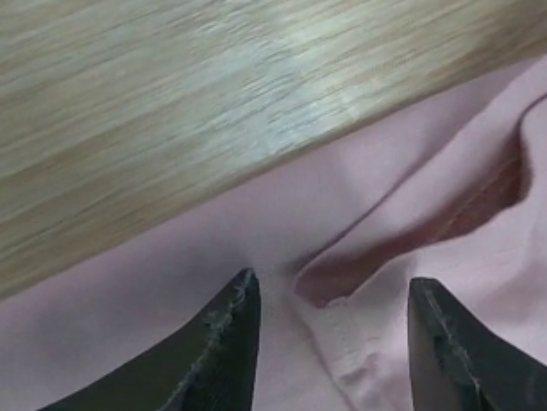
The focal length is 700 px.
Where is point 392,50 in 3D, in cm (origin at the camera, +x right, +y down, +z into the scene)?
(2.7, -3.5, 15.7)

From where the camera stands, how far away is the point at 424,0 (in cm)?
15.7

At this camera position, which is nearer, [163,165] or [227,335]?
[227,335]

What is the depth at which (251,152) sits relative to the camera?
0.151m

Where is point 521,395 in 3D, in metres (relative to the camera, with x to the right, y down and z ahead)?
(0.030, 0.023, 0.081)

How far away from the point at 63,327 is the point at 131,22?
61 mm

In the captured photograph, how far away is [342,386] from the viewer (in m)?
0.163

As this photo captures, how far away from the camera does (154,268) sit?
5.74 inches

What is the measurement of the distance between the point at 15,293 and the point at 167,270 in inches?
1.13

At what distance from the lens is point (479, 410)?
79 millimetres

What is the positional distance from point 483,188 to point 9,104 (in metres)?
0.100

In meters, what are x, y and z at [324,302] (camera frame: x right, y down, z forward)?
(0.011, 0.021, 0.153)

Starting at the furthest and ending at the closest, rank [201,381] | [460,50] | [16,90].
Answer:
[460,50], [16,90], [201,381]

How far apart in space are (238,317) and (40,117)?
0.178 ft

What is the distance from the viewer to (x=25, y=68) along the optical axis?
13.5 centimetres

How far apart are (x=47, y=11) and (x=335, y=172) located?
0.065 m

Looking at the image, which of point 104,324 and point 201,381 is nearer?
point 201,381

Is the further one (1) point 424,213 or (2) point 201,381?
(1) point 424,213

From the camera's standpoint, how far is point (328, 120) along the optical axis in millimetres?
155

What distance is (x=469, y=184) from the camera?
0.511 feet

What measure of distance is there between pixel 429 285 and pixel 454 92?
5.1 cm

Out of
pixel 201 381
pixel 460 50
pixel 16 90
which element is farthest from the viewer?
pixel 460 50

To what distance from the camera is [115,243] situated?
0.145 metres
